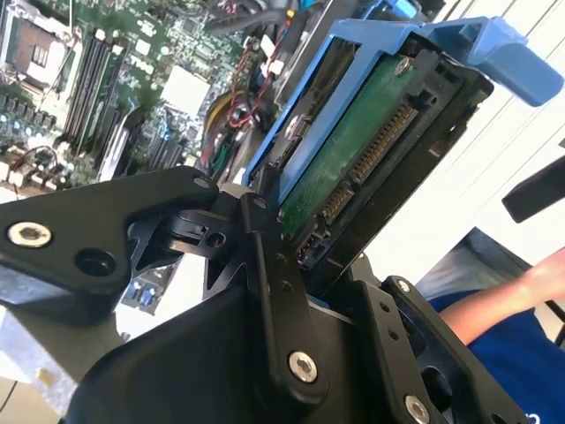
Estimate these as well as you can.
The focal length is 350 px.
**Does the camera see the surface at (260, 90) from a shorter distance than the surface at (473, 35)?**
no

**Does the camera see the surface at (504, 223) from a shorter distance than the surface at (194, 319)?**
no

**Does the camera see the surface at (561, 261) from a shorter distance than the surface at (482, 395)?**
no

**Does the surface at (473, 389) fall at a range of less than 3.8 cm from the camera?**
no

